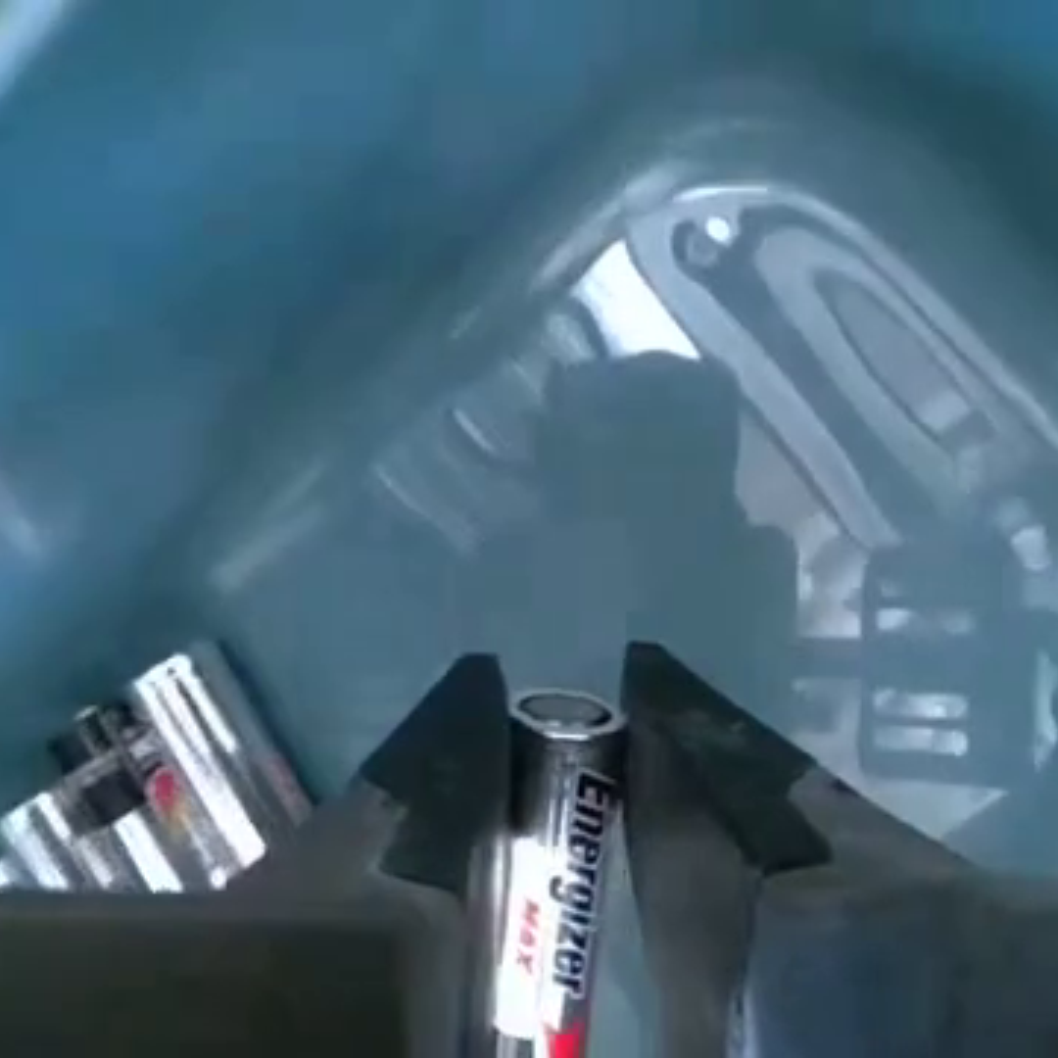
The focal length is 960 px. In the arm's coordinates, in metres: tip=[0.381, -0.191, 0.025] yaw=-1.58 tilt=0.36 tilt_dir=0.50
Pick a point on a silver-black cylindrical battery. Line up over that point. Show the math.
Silver-black cylindrical battery: at (553, 856)
Where the gripper would land: (540, 700)
Error right in the picture ≈ 0.003 m
Error up in the picture ≈ -0.010 m
Picture right, in the arm's axes = (cos(yaw), sin(yaw)) = (cos(-1.58), sin(-1.58)) = (-0.009, -1.000)
Picture up, in the arm's axes = (-sin(yaw), cos(yaw)) = (1.000, -0.009)
Move = error right · picture right + error up · picture up = 0.003 · (-0.009, -1.000) + (-0.010) · (1.000, -0.009) = (-0.010, -0.003) m
New position = tip + move = (0.381, -0.191) + (-0.010, -0.003) = (0.371, -0.194) m
Distance to move = √((-0.010)² + (-0.003)²) = 0.010 m
Already lined up (within 0.02 m)? 0.010 < 0.02, so yes
